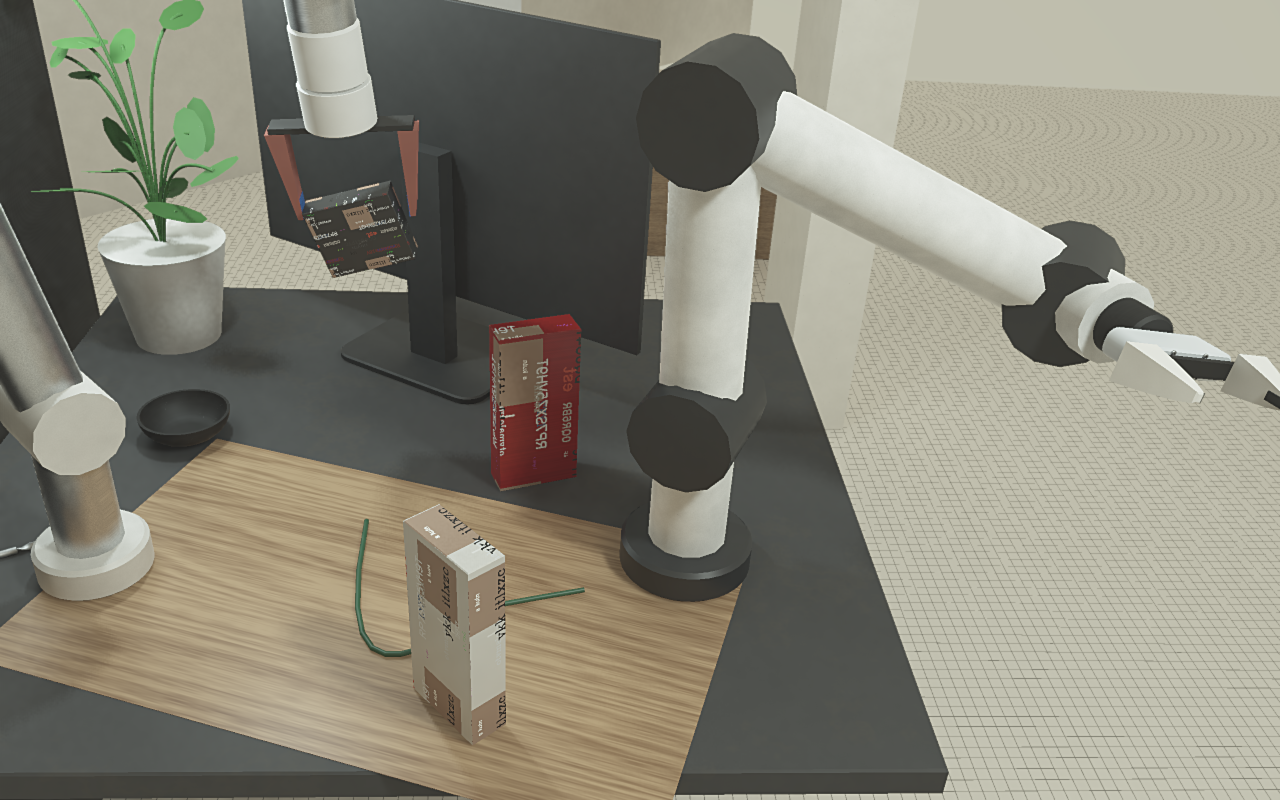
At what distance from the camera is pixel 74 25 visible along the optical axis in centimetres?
321.7

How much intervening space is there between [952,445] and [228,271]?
6.680 feet

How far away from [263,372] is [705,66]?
0.792 m

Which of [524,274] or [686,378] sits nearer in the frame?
[686,378]

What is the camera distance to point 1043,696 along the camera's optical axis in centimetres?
194.1

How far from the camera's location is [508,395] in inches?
45.05

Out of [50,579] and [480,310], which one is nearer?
[50,579]

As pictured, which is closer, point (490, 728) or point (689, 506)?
point (490, 728)

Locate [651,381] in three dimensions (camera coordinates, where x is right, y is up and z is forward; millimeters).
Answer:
(15, 23, 1423)

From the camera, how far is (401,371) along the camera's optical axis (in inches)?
54.66

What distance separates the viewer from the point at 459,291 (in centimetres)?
138.0

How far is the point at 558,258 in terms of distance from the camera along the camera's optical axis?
1.281 metres

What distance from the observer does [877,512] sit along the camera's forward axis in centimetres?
237.5

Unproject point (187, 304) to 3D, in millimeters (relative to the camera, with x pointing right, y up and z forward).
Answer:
(-555, 117, 1375)

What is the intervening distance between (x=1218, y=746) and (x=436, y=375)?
1439 millimetres

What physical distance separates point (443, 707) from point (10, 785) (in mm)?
330

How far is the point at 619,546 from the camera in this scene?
1.134 meters
